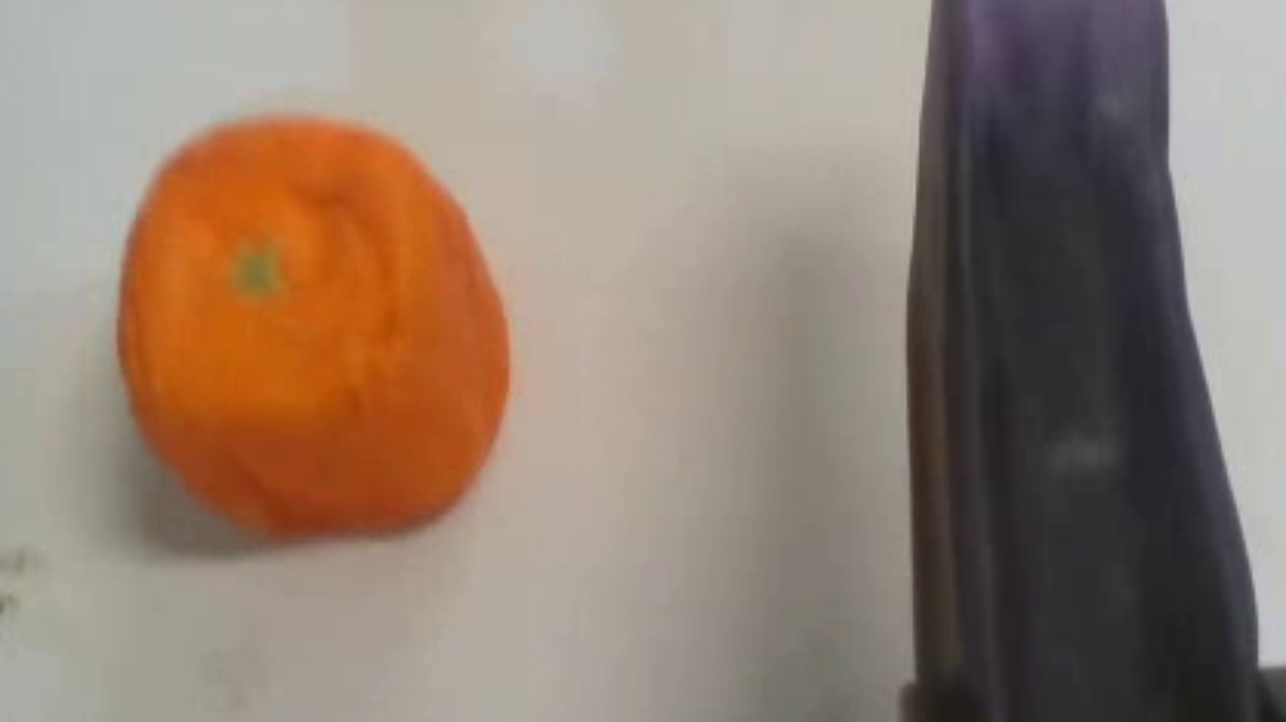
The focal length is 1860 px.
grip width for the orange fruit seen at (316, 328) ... 6.6 cm
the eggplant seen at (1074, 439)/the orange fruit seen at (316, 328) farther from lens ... the orange fruit
